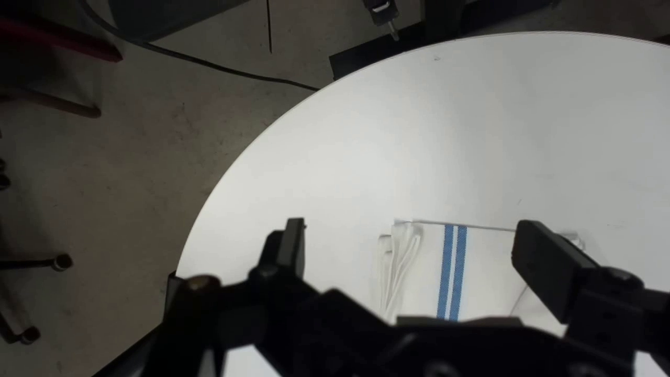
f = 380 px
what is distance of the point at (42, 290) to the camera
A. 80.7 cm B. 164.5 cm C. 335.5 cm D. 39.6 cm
B
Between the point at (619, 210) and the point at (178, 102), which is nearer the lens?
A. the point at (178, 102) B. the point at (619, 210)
B
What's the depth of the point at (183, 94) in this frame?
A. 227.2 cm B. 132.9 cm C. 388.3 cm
B
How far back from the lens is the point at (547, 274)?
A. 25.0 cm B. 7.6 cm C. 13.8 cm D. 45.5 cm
C
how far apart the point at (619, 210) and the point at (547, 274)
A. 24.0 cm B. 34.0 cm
B
